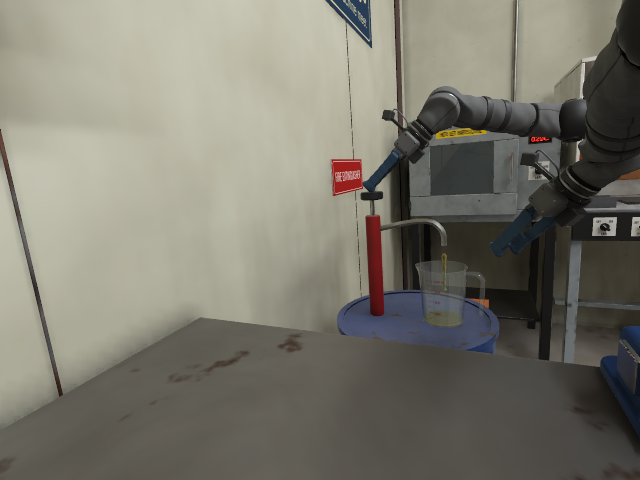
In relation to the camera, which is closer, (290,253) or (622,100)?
(622,100)

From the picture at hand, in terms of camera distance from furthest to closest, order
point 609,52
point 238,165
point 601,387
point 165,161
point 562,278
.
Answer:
point 562,278 → point 238,165 → point 165,161 → point 601,387 → point 609,52

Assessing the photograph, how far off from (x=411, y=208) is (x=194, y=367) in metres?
1.686

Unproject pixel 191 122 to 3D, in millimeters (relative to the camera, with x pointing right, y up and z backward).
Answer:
(-234, 214, -645)

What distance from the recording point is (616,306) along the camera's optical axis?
6.865ft

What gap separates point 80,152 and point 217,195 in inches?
10.63

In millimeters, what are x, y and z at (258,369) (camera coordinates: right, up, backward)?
(-80, -168, -460)

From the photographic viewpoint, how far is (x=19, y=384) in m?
0.406

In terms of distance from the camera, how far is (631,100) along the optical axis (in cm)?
34.0

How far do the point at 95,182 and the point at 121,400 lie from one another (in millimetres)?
285

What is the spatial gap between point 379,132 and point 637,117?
1559 mm

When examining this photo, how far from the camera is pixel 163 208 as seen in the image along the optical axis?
1.934ft

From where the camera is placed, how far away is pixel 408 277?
269.4cm

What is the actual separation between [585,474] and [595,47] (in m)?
2.571

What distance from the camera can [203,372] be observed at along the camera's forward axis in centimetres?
46.3

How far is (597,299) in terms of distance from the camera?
2.277m

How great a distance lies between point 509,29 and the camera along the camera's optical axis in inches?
85.60

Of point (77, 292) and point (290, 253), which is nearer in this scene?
point (77, 292)

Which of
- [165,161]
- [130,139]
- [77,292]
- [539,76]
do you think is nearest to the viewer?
[77,292]

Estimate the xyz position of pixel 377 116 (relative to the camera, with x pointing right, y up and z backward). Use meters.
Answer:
(0.296, 0.637, -1.830)

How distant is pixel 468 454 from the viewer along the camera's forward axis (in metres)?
0.302

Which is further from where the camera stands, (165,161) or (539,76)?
(539,76)

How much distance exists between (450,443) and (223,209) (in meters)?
0.573
